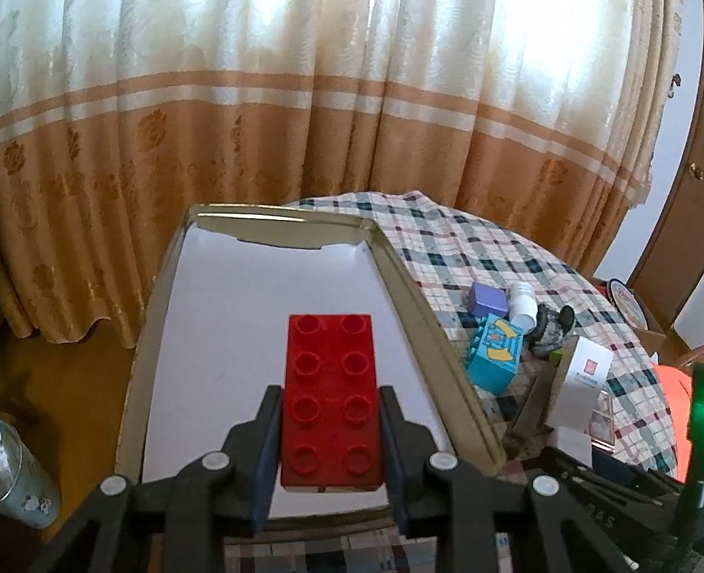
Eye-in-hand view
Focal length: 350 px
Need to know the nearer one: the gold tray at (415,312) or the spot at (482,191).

the gold tray at (415,312)

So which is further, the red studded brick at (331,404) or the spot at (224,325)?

the spot at (224,325)

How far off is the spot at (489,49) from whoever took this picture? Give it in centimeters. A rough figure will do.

55 cm

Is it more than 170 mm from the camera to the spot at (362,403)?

no

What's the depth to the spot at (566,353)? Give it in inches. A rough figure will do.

10 in

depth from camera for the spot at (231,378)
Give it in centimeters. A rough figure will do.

21 cm

